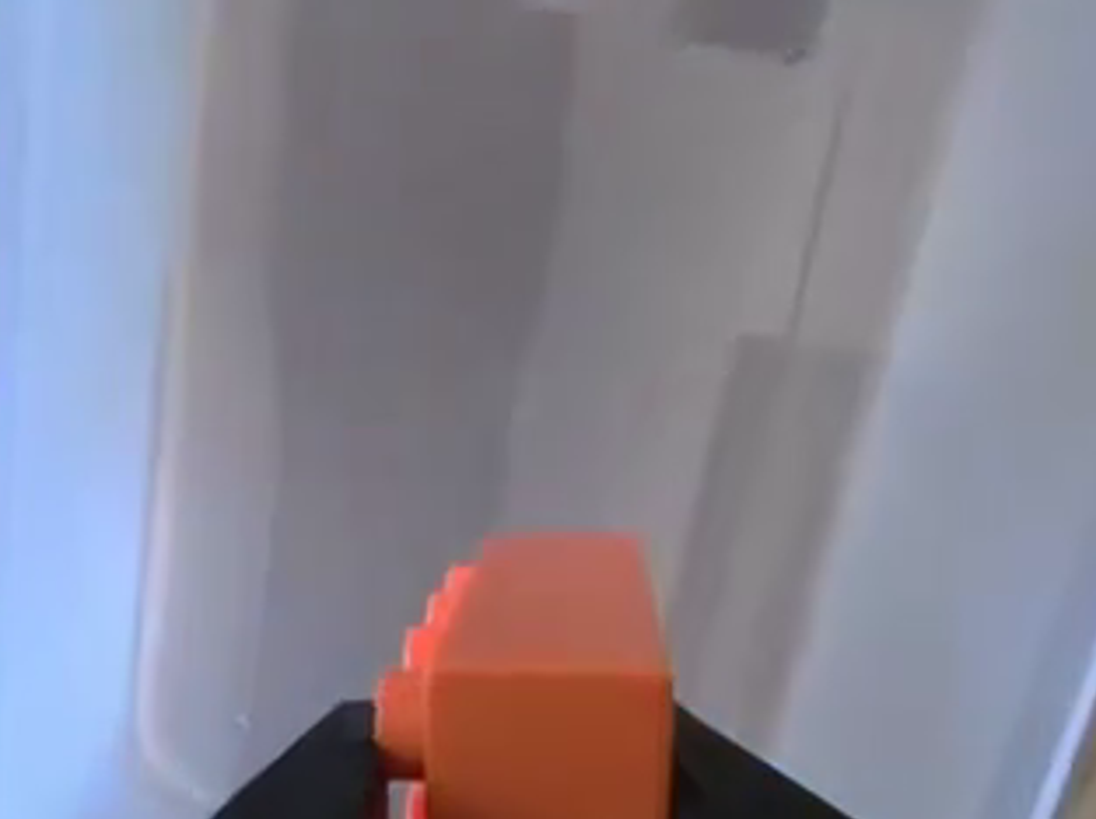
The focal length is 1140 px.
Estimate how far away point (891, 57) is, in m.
0.166
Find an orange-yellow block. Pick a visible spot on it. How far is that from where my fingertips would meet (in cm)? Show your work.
Where the fingertips would meet: at (512, 762), depth: about 11.0 cm
Orange-yellow block: at (526, 694), depth: about 8.4 cm
Forward = object depth - fingertip depth = 8.4 - 11.0 = -2.6 cm
Right of the fingertips: about -0.1 cm
Down from the fingertips: about -0.9 cm
Straight-line distance = sqrt(forward^2 + right^2 + down^2) = sqrt((-2.6)^2 + (-0.1)^2 + (-0.9)^2) = 2.8 cm
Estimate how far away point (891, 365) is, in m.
0.180
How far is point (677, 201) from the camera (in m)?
0.173
